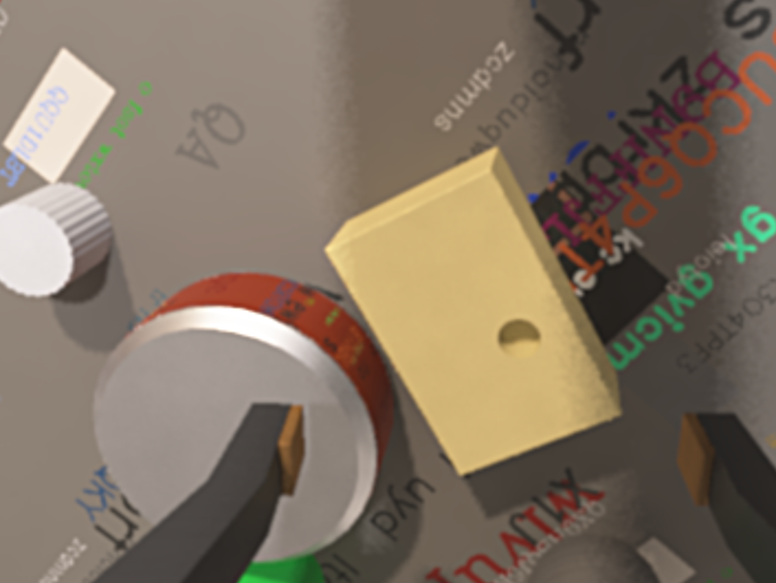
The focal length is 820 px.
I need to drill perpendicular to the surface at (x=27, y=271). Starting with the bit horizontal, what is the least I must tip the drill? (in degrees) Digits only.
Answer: 90
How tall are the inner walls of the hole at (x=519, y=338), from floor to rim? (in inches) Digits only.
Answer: 0.3
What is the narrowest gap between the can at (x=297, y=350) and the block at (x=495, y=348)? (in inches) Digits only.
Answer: 0.4
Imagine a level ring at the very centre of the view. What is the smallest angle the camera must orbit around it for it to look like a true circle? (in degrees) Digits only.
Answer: 26
